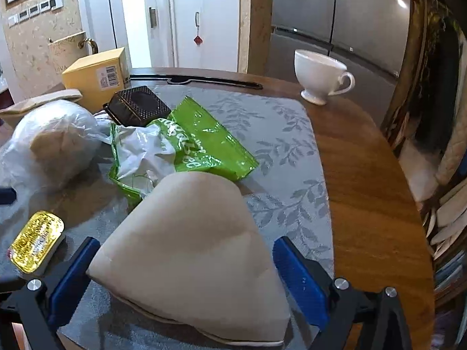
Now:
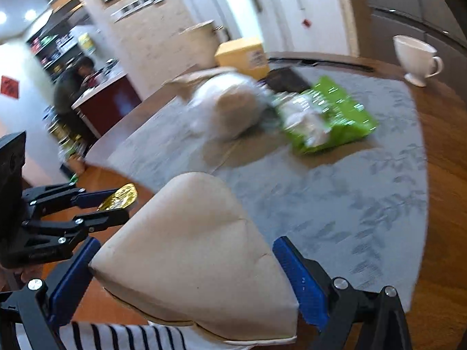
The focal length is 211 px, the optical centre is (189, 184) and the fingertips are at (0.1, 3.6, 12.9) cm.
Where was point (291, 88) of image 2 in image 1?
[142, 115]
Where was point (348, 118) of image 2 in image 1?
[214, 156]
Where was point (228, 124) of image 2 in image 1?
[49, 172]
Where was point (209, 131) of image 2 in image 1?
[30, 181]
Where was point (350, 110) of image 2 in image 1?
[219, 144]
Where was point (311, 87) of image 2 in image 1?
[169, 112]
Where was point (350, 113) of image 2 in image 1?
[218, 149]
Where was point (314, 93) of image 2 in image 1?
[168, 122]
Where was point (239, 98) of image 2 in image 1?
[58, 138]
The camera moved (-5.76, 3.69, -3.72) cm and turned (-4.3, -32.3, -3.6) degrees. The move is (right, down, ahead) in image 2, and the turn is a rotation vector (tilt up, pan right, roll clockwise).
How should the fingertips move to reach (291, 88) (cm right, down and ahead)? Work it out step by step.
Same point in image 1: (142, 115)
Lens distortion: too large to triangulate
Estimated depth ≈ 19.6 cm
Right of the camera ≈ 11.3 cm
Down from the camera ≈ -10.6 cm
Offset = (right, down, depth) - fingertips = (11.3, -10.6, 19.6) - (0.1, 3.6, 12.9) = (11.2, -14.2, 6.7) cm
Between the fingers? no
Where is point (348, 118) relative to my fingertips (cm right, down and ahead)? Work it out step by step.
Same point in image 1: (214, 156)
Lens distortion: too large to triangulate
Estimated depth ≈ 15.3 cm
Right of the camera ≈ 15.4 cm
Down from the camera ≈ -6.4 cm
Offset = (right, down, depth) - fingertips = (15.4, -6.4, 15.3) - (0.1, 3.6, 12.9) = (15.3, -10.0, 2.4) cm
Between the fingers? no
